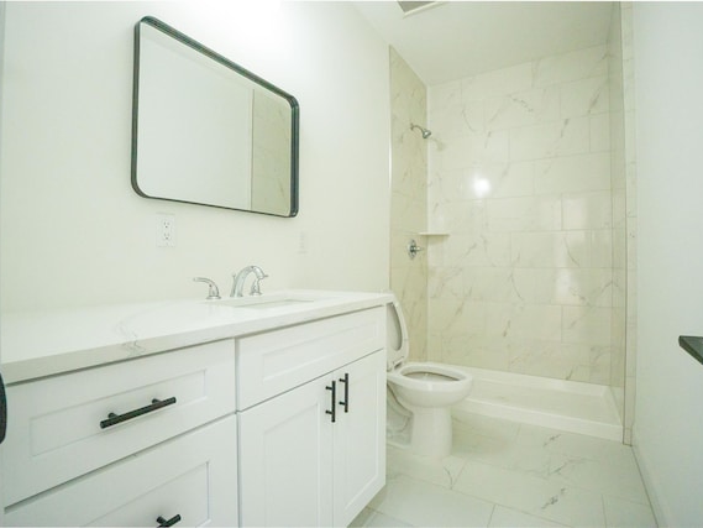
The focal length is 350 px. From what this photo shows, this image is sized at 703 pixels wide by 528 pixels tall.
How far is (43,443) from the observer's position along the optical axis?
1.58 ft

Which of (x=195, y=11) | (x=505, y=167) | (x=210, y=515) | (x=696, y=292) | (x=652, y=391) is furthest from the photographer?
(x=505, y=167)

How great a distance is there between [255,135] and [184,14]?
0.44 metres

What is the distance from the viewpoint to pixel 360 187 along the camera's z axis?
208 centimetres

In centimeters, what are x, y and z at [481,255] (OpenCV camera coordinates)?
(105, -7, 285)

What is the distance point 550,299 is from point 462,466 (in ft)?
4.88

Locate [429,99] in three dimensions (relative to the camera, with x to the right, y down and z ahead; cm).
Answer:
(68, -144, 306)

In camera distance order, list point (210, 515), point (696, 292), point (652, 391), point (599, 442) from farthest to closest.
point (599, 442), point (652, 391), point (696, 292), point (210, 515)

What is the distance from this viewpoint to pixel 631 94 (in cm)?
181

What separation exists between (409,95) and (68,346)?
2.77 m

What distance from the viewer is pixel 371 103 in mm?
2201

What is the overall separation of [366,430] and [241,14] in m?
1.66

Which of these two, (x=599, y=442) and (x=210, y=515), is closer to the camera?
(x=210, y=515)

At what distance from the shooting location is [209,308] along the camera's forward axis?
3.18ft

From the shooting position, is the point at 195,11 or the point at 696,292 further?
the point at 195,11

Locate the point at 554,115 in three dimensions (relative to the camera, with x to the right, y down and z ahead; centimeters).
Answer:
(150, -110, 262)

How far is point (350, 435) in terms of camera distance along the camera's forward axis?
1.15m

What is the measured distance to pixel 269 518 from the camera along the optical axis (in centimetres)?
84

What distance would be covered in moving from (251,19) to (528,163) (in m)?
2.19

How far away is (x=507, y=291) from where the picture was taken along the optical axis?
2765 mm

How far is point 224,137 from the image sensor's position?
131cm

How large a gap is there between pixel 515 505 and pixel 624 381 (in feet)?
3.31
